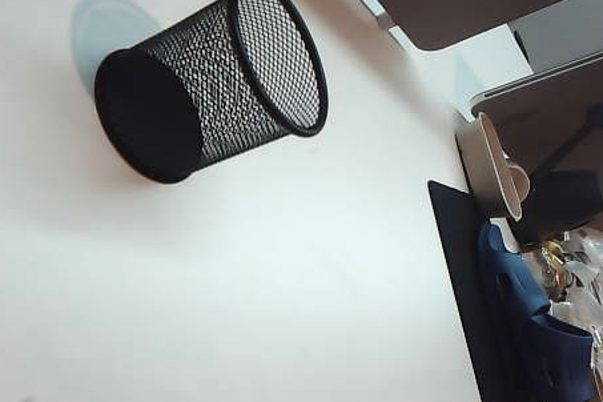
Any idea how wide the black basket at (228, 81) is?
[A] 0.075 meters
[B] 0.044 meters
A

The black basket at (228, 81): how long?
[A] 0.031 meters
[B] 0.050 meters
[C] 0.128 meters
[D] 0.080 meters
C

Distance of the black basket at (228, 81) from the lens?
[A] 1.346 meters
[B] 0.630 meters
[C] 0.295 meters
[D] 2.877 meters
C

